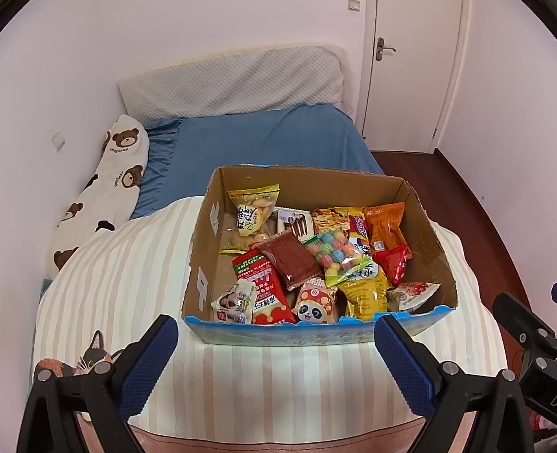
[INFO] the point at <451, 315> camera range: 0.324 meters
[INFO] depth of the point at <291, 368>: 0.285 meters
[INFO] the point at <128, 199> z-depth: 0.974 meters
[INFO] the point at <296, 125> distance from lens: 1.319 meters
